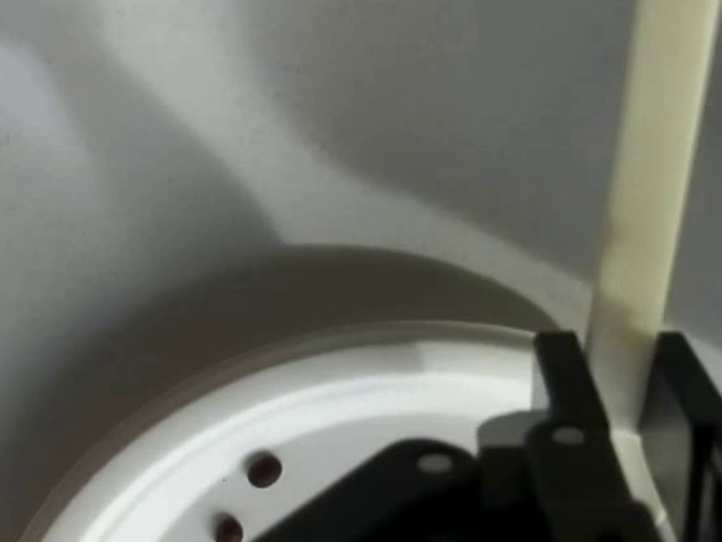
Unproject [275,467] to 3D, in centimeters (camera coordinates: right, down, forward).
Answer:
(-2.2, 5.1, 24.8)

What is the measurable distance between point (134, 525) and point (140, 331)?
0.05 m

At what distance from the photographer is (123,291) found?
9.58 inches

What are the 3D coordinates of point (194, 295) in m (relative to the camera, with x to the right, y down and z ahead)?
(-0.042, 0.006, 0.244)

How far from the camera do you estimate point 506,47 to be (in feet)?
0.75

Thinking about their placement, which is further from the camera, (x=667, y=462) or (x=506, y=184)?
(x=506, y=184)

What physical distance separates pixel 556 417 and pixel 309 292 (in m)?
0.12

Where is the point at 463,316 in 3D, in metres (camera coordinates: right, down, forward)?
(0.027, 0.012, 0.245)

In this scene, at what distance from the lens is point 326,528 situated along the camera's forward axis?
4.26 inches

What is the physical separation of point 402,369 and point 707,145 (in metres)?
0.10

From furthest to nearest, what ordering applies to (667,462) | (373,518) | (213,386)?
(213,386), (667,462), (373,518)

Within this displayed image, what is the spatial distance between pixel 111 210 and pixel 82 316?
0.093ft

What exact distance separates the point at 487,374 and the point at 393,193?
5.1 centimetres

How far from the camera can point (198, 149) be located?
0.23 meters

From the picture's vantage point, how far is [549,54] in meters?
0.23

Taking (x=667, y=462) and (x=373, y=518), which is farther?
(x=667, y=462)

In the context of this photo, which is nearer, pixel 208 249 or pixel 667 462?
pixel 667 462

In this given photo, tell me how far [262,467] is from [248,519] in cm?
1.8

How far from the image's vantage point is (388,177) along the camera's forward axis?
0.24 metres

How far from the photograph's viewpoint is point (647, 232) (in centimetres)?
14.6

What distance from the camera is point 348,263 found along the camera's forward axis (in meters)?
0.24

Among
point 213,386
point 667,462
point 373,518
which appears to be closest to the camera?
point 373,518

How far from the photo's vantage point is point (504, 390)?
0.756 ft
